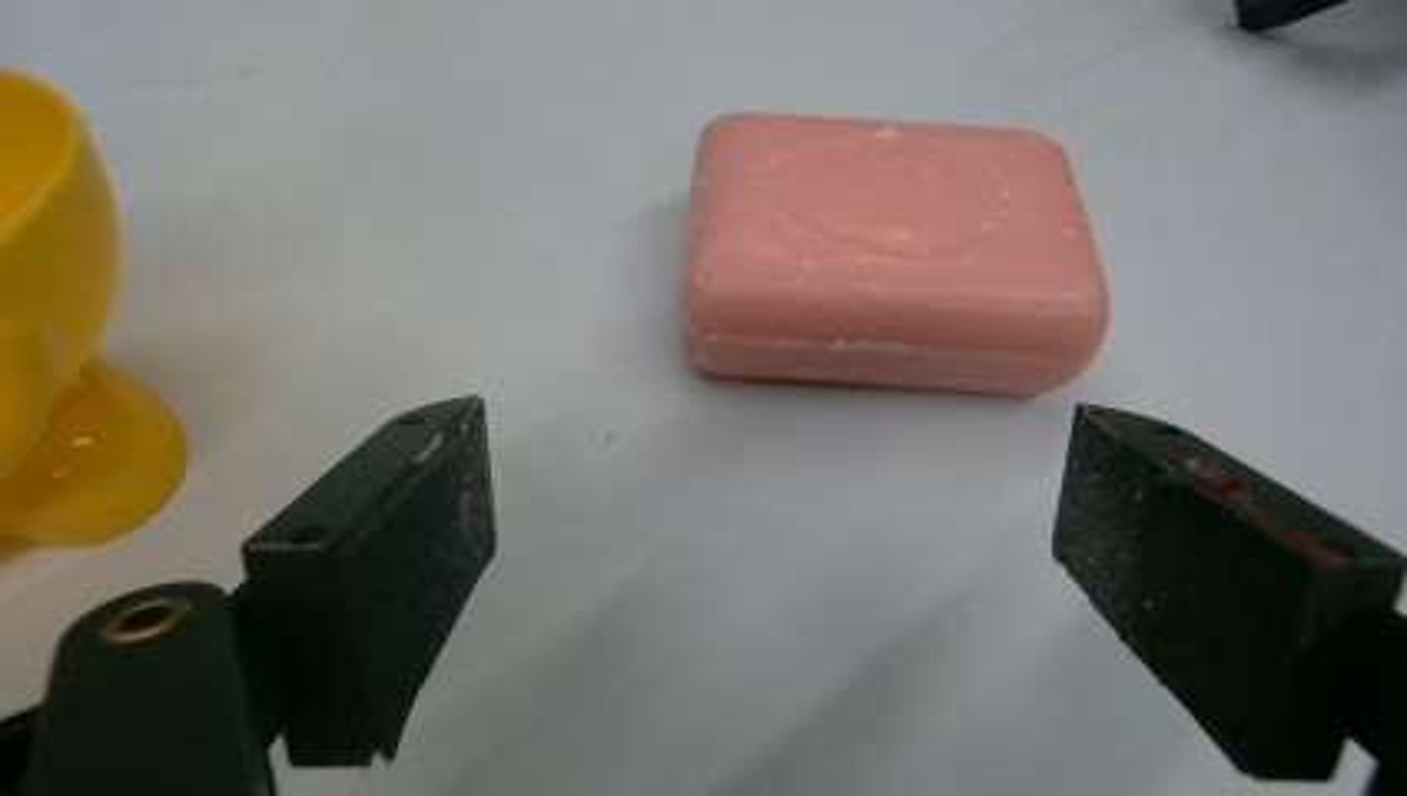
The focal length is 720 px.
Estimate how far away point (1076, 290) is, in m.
0.124
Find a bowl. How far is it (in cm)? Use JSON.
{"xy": [51, 333], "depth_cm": 9.5}
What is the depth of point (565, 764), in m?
0.107
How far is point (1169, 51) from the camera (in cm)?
21.1
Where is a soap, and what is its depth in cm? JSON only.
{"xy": [897, 250], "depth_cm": 12.7}
